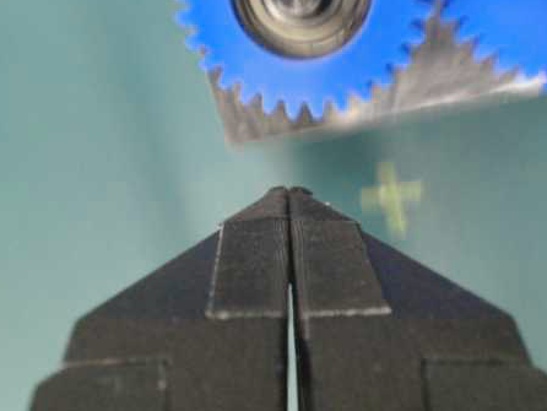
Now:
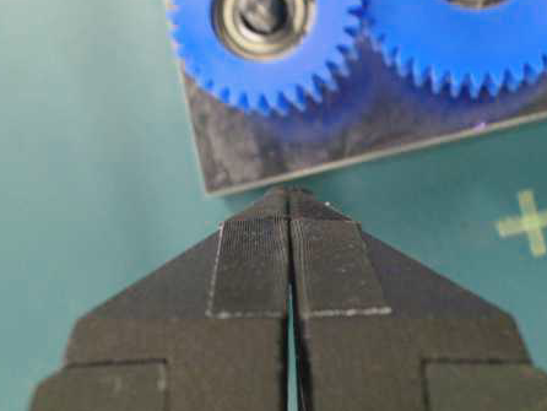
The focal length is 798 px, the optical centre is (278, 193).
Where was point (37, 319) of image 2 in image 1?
[50, 249]
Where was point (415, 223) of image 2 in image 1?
[468, 161]
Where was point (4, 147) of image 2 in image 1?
out of view
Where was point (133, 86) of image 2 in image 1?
out of view
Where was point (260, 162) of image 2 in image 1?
hidden
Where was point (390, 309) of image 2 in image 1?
on the gripper
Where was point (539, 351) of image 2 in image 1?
out of view
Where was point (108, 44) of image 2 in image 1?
out of view
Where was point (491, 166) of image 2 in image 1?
out of view
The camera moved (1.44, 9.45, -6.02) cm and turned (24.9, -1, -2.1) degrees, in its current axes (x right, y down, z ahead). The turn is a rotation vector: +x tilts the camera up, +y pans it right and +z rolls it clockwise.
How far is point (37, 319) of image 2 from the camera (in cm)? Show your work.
Match in image 1: (50, 249)
Lens distortion: small
With the camera's turn undone = (50, 249) rotated by (-24.9, 1, 2.1) degrees = (26, 622)
Shift in y = 622 − 319 = 303 px
Pixels from centre = 622 − 193 = 429 px
Depth = (focal length × move down − pixels from centre × move ahead) ÷ shift = (798 × 9.45 − 429 × (-6.02)) ÷ 303 = (7541.1 − (-2582.58)) ÷ 303 = 10123.68 ÷ 303 = 33.4 cm
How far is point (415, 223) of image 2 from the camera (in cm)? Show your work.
Match in image 1: (468, 161)
Lens distortion: small
With the camera's turn undone = (468, 161) rotated by (-24.9, 1, 2.1) degrees = (494, 534)
Shift in y = 534 − 223 = 311 px
Pixels from centre = 534 − 193 = 341 px
Depth = (focal length × move down − pixels from centre × move ahead) ÷ shift = (798 × 9.45 − 341 × (-6.02)) ÷ 311 = (7541.1 − (-2052.82)) ÷ 311 = 9593.92 ÷ 311 = 30.8 cm
